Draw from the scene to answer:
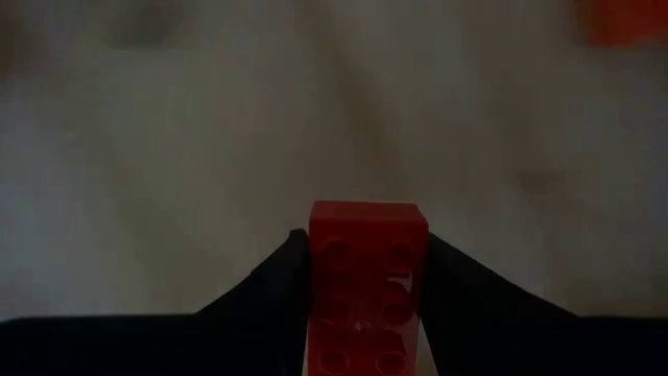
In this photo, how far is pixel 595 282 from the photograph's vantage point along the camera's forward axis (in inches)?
6.48

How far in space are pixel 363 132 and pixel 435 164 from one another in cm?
3.6

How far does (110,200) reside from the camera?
6.56 inches

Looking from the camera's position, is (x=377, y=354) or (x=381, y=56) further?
(x=381, y=56)

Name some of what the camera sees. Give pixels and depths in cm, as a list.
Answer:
- red studded plastic brick [367, 274]: 9.0 cm

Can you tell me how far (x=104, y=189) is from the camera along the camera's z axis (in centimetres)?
16.5

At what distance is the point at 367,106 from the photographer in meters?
0.15

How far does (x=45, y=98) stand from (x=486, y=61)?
201mm

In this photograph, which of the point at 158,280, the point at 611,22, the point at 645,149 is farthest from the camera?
the point at 158,280

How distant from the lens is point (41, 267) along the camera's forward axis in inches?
6.99

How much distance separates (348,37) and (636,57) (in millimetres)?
121

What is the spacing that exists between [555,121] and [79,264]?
0.24 metres

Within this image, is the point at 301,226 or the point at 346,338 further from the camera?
the point at 301,226

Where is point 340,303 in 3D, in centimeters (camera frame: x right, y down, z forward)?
(0.1, 3.1, 9.2)

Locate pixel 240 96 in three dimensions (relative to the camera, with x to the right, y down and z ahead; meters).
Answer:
(-0.043, -0.043, 0.152)

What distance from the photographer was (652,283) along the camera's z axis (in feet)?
0.54

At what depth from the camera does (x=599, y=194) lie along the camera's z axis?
0.507ft

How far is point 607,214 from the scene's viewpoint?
0.513ft
